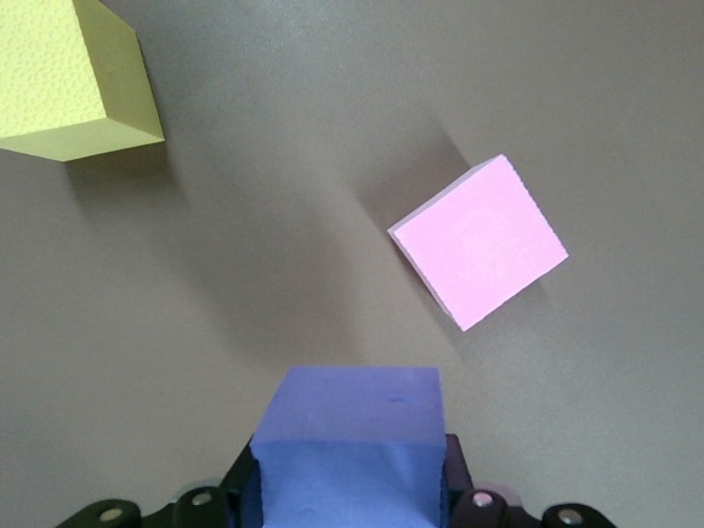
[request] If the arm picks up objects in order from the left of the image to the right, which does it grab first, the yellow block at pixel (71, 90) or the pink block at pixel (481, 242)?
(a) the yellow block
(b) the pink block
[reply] (a)
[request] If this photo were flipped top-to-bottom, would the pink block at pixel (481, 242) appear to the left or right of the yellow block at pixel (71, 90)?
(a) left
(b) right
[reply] (b)
